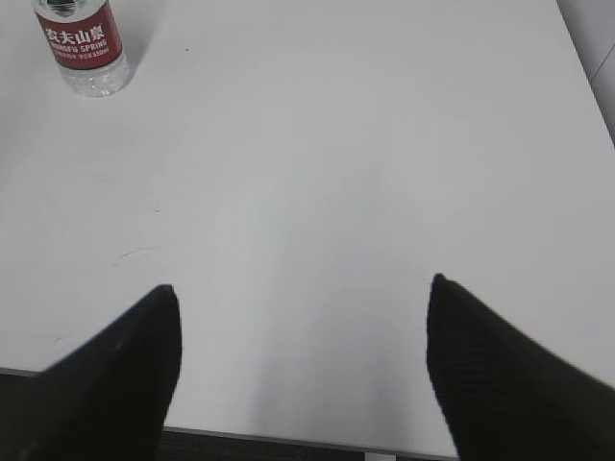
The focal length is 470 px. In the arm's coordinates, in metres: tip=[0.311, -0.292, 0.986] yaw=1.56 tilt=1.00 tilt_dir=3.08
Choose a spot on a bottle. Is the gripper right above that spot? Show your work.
Bottle: pixel (85, 48)
Spot straight below the gripper: (271, 433)
Error right in the picture ~ -0.169 m
Error up in the picture ~ 0.299 m
Picture right, in the arm's axes = (cos(yaw), sin(yaw)) = (cos(1.56), sin(1.56)) = (0.011, 1.000)
Picture up, in the arm's axes = (-sin(yaw), cos(yaw)) = (-1.000, 0.011)
Move = error right * picture right + error up * picture up = -0.169 * (0.011, 1.000) + 0.299 * (-1.000, 0.011) = (-0.301, -0.166) m
Goal = tip + move = (0.311, -0.292) + (-0.301, -0.166) = (0.010, -0.458) m
Length of the move = sqrt((-0.301)**2 + (-0.166)**2) = 0.344 m
Lined up (within 0.02 m)? 0.344 >= 0.02, so no
